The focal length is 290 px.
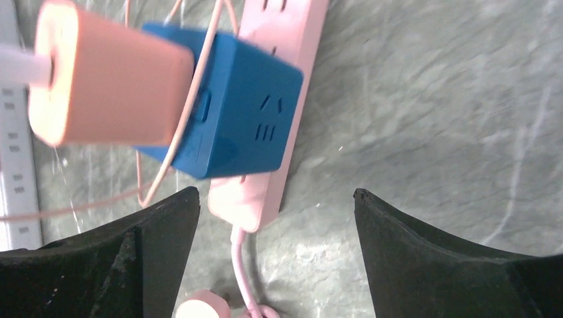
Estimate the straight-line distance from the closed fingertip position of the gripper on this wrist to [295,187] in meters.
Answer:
0.05

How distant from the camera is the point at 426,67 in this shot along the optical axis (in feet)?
0.55

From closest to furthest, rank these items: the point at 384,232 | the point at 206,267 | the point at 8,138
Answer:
the point at 384,232, the point at 206,267, the point at 8,138

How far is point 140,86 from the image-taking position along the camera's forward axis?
106mm

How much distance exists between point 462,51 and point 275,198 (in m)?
0.14

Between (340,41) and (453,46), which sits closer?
(453,46)

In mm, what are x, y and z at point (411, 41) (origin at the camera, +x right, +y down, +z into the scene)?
(73, -68, 168)

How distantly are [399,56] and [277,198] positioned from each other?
0.380 ft

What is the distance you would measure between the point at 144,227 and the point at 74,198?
0.26 metres

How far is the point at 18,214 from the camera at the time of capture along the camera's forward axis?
288 millimetres

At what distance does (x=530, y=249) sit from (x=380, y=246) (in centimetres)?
11.4

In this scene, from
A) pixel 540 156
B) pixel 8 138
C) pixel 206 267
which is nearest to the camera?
pixel 540 156

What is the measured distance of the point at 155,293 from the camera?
3.98 inches

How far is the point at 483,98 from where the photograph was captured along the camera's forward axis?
0.519ft

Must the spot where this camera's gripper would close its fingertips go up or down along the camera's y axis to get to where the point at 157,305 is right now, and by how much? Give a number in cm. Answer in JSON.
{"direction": "down", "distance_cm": 3.4}

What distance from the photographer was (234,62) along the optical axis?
4.68 inches

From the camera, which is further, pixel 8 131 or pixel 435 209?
pixel 8 131

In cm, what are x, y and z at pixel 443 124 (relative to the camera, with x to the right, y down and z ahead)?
(9.1, -1.9, 16.6)

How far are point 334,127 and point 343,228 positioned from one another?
0.07 m

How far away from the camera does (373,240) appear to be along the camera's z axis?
11.5 centimetres

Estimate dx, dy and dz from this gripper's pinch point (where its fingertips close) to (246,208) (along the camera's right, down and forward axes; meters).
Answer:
(-0.020, 0.014, 0.034)

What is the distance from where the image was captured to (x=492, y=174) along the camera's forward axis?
0.16 metres

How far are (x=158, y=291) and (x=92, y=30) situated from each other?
0.09 metres

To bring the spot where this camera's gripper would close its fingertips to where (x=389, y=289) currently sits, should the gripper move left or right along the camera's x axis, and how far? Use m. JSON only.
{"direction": "right", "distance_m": 0.041}

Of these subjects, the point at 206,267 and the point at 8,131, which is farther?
the point at 8,131

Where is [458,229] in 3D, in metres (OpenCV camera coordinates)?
(0.102, 0.043, 0.169)

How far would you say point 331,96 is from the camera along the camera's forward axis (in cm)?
18.7
